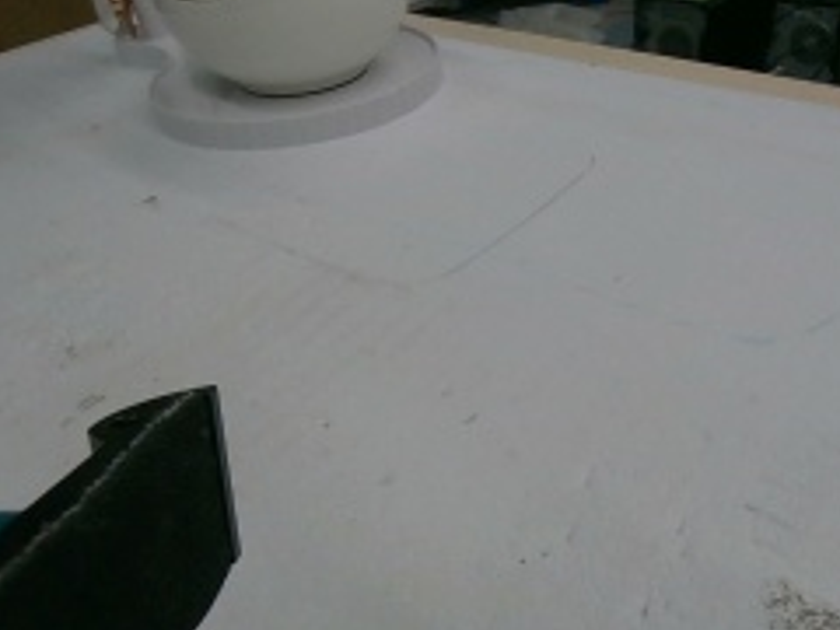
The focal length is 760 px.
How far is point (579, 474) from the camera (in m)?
0.21
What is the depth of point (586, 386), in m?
0.24
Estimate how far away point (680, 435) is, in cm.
22.1
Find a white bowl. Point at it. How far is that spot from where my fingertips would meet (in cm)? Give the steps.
Where the fingertips would meet: at (570, 428), depth ≈ 11.2 cm
White bowl: at (285, 26), depth ≈ 36.3 cm
Forward = object depth - fingertip depth = 36.3 - 11.2 = 25.1 cm
Right of the fingertips ≈ -11.7 cm
Down from the fingertips ≈ -17.8 cm
Distance = √(forward² + right² + down²) = √(25.1² + (-11.7)² + (-17.8)²) = 32.9 cm
